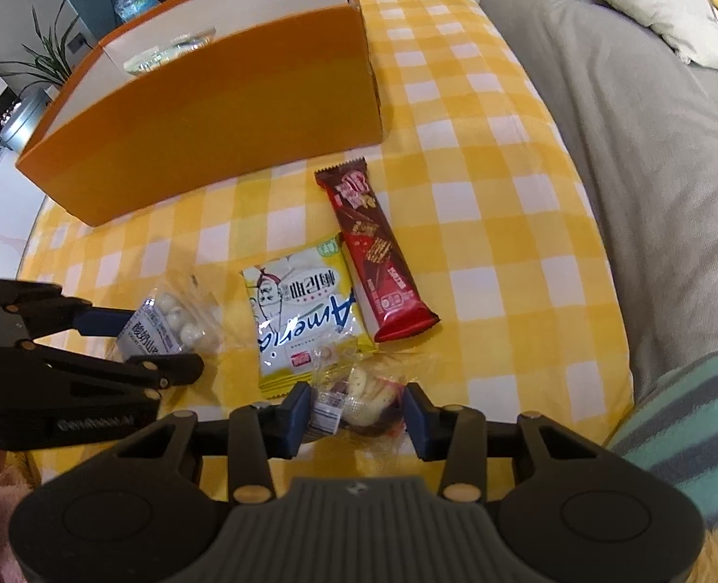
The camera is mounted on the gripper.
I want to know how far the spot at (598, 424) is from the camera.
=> The spot at (598, 424) lies at roughly 0.153 m from the camera.
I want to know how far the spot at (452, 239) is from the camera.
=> The spot at (452, 239) lies at roughly 0.207 m from the camera.
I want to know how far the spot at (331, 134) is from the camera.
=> The spot at (331, 134) lies at roughly 0.233 m from the camera.
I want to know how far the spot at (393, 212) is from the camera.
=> The spot at (393, 212) lies at roughly 0.221 m from the camera.
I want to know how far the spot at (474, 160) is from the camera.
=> The spot at (474, 160) lies at roughly 0.227 m from the camera.
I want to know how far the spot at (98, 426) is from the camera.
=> The spot at (98, 426) lies at roughly 0.100 m from the camera.
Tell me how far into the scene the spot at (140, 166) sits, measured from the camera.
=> The spot at (140, 166) appears at a camera distance of 0.225 m.
